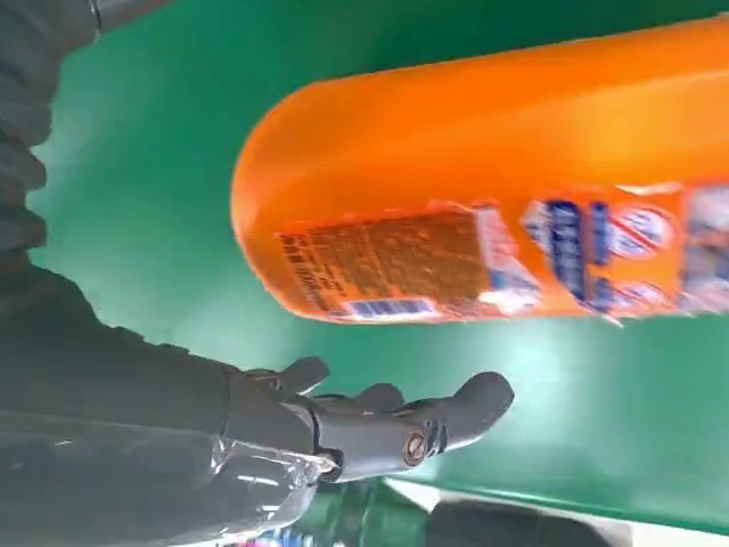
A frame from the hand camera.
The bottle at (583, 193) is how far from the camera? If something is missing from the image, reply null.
117 mm

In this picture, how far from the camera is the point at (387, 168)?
132 mm

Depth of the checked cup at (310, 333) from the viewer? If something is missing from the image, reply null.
null

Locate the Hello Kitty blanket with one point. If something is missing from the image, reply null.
null

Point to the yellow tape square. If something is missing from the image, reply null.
null

